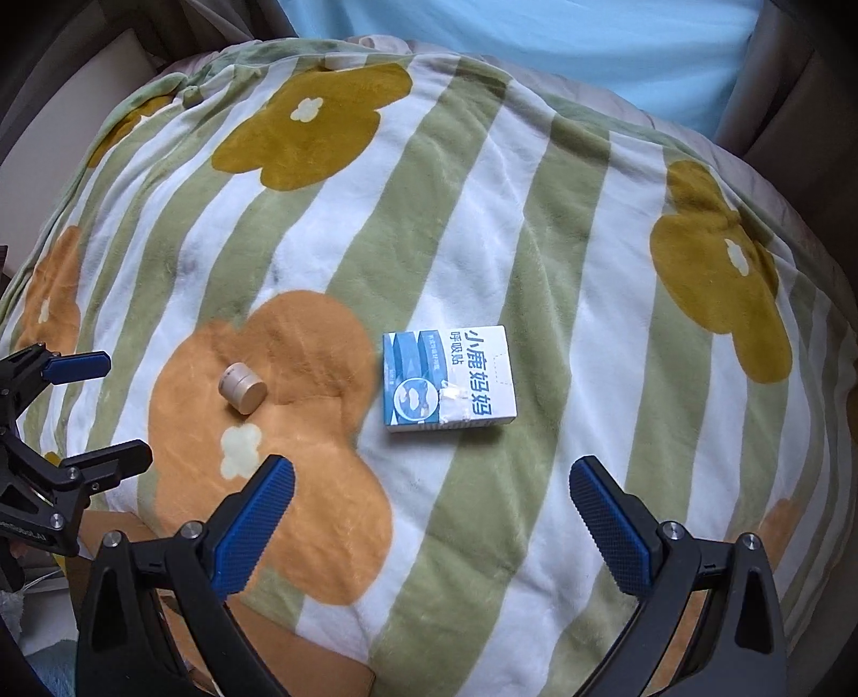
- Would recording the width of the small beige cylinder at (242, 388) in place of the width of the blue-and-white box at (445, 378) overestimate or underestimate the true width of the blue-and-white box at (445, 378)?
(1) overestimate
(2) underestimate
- 2
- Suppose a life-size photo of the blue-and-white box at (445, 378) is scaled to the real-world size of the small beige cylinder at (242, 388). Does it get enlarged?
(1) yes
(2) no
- 2
